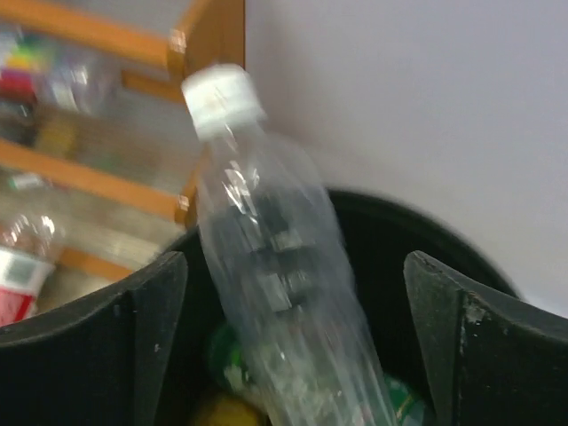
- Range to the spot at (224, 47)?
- Looks like 0.287 meters.
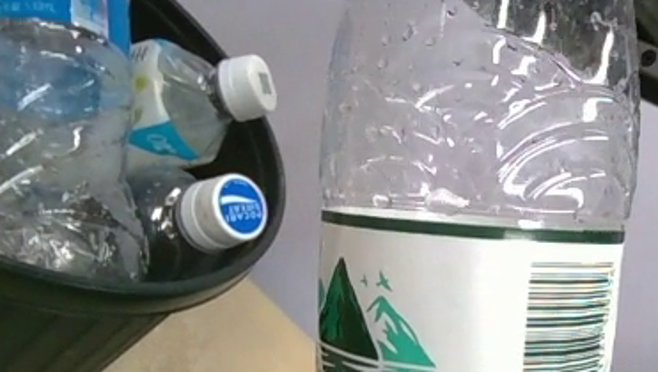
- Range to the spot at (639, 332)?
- Looks like 0.696 meters.
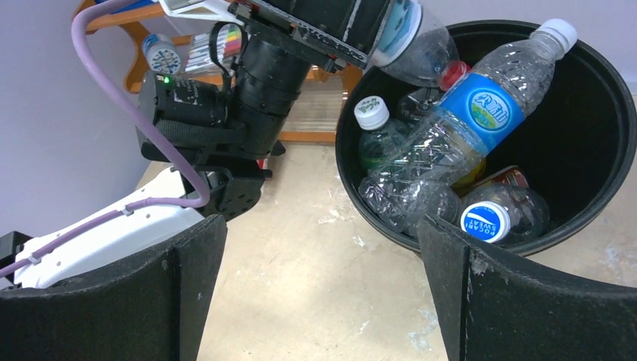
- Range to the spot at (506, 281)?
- Looks like 0.078 meters.
